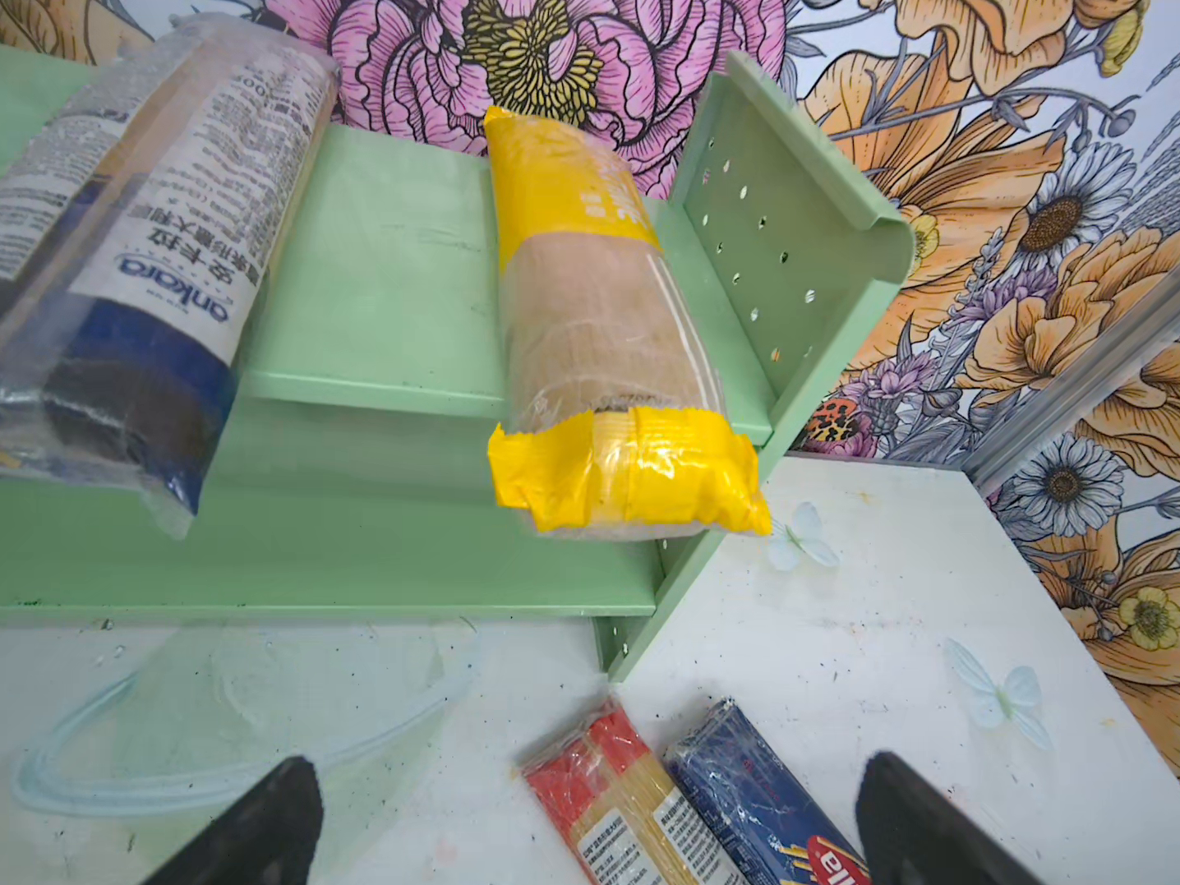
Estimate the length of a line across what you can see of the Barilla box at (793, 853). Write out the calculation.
True size ≈ 6.6 cm
Endpoints: (751, 884), (832, 826)
Size in the image = √((832 − 751)² + (884 − 826)²) = 100 px
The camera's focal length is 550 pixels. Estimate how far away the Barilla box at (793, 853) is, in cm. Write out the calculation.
Distance = focal length × true size ÷ size in the image = 550 × 6.6 ÷ 100 = 36.3 cm
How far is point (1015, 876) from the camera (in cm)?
6.7
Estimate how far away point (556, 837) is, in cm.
36.9
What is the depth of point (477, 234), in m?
0.28
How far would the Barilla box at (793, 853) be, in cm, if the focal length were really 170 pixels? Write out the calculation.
Distance = focal length × true size ÷ size in the image = 170 × 6.6 ÷ 100 = 11.2 cm
